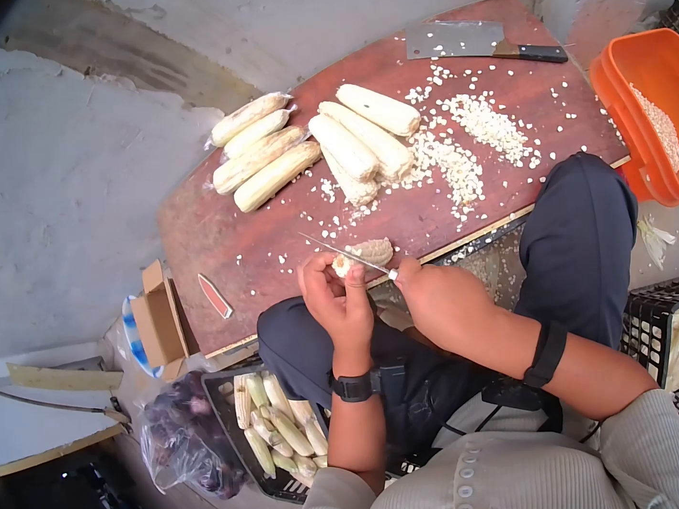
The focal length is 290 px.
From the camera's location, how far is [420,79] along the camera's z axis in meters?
0.416

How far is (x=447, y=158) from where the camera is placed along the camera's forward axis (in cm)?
40.6

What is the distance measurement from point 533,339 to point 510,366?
34mm

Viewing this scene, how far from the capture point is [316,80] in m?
0.485

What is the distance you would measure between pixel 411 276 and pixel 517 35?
0.488 m

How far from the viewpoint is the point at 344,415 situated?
33.6cm

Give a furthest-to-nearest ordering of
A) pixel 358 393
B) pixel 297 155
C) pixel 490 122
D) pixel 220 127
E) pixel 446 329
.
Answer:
pixel 220 127, pixel 297 155, pixel 490 122, pixel 358 393, pixel 446 329

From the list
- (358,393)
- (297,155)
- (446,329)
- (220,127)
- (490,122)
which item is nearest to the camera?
(446,329)

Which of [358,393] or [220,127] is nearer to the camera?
[358,393]

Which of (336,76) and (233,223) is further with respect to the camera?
(233,223)

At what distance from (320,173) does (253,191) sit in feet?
0.393

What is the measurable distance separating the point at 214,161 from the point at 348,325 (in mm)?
478

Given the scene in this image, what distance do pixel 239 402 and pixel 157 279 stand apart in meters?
0.469

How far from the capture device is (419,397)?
390 mm

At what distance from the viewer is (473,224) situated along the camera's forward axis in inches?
16.03

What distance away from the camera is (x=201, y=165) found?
23.25 inches

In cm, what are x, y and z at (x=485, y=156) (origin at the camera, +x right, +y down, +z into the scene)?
(21.9, -15.2, 39.1)

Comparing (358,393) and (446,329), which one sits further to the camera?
(358,393)

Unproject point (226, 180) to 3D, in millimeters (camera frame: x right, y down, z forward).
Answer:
(-212, -134, 503)

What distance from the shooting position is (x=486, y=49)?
36.0 centimetres

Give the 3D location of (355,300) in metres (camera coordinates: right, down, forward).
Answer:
(0.018, 0.050, 0.316)

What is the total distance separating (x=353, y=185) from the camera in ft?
1.378

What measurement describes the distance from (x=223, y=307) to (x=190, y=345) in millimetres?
327
